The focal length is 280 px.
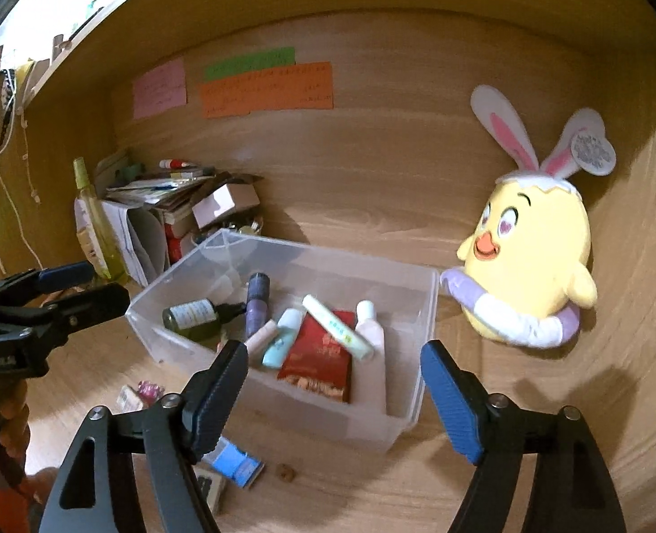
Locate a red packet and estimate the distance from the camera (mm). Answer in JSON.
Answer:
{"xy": [319, 361], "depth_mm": 230}

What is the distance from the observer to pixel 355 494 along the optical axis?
149 millimetres

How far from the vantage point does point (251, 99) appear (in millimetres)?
323

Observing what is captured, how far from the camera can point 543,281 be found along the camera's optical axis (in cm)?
18.1

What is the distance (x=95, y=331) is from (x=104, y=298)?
10.88 inches

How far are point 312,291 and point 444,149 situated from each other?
0.233m

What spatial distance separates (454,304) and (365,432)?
0.215 meters

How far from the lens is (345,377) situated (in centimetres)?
21.0

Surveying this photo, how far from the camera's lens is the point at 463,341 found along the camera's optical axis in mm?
266

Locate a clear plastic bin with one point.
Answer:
[409, 407]

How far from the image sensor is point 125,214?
28.2 centimetres

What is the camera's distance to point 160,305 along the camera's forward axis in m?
0.243

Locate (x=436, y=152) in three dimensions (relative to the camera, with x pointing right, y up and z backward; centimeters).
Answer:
(13.1, 13.9, -29.8)

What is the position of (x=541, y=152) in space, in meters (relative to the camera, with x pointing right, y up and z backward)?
(0.259, 0.142, -0.243)

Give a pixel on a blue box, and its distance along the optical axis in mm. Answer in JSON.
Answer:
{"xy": [236, 463], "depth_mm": 163}

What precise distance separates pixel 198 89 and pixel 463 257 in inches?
17.91

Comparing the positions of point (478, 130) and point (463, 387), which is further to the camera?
point (478, 130)

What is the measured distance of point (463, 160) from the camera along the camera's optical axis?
29.2 cm

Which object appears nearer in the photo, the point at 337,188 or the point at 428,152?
the point at 428,152

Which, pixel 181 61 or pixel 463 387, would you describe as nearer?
pixel 463 387
